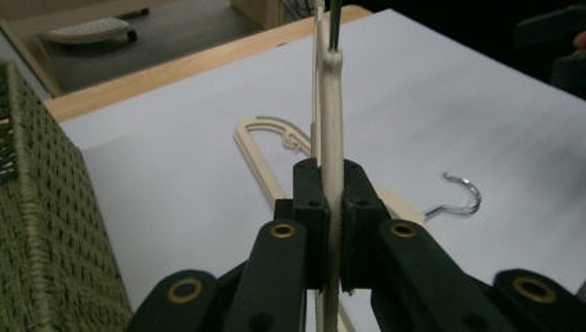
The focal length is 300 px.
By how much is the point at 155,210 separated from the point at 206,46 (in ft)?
5.260

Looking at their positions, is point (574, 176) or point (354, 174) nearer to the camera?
point (354, 174)

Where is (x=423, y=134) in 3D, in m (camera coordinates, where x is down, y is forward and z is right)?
(-0.040, 0.387, 0.168)

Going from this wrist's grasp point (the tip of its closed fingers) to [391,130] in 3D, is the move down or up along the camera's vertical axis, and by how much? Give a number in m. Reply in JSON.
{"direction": "up", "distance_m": 0.054}

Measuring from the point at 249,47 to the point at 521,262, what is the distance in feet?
1.672

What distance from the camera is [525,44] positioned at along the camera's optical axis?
0.300 meters

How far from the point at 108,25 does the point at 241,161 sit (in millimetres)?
1716

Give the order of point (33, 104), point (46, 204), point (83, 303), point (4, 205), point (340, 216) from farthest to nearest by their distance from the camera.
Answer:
point (4, 205) → point (33, 104) → point (46, 204) → point (83, 303) → point (340, 216)

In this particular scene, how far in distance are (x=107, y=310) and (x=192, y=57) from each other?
0.448 meters

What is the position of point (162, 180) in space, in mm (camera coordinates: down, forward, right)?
(16, 335, -147)

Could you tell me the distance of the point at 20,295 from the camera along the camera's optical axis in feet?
0.817

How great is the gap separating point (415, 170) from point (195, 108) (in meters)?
0.297

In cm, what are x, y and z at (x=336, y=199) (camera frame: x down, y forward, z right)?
(1.0, 8.6, 1.2)

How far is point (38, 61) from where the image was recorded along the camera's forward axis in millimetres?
1217

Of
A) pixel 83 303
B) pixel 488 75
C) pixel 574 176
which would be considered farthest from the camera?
pixel 488 75

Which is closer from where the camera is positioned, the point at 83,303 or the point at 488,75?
the point at 83,303

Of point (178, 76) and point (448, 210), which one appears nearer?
point (448, 210)

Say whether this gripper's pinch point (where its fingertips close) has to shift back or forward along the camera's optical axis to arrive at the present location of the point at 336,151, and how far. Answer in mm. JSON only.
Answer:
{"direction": "back", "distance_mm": 30}

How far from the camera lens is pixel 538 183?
33.9 centimetres

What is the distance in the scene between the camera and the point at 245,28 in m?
1.836

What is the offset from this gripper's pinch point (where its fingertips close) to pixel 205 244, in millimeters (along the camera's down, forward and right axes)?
(67, 173, -94)

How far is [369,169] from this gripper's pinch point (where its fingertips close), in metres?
0.248

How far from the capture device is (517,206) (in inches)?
12.55

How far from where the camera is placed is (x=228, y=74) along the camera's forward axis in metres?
0.468

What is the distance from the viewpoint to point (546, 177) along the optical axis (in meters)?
0.344

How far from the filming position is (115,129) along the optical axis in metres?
0.387

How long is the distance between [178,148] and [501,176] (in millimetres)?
382
